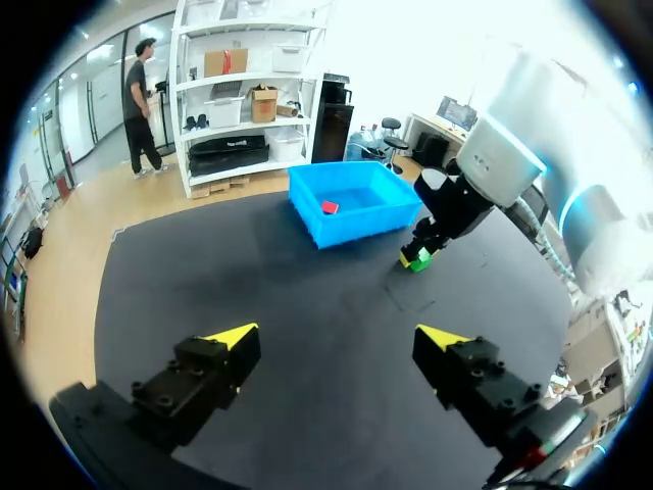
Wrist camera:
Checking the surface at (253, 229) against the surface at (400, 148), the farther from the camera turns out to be the surface at (400, 148).
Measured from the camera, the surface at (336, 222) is 12.7 inches away.
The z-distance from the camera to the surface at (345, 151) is 84.9 inches.
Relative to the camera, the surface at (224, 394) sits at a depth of 2.4 inches.
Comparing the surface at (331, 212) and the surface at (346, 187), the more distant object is the surface at (346, 187).
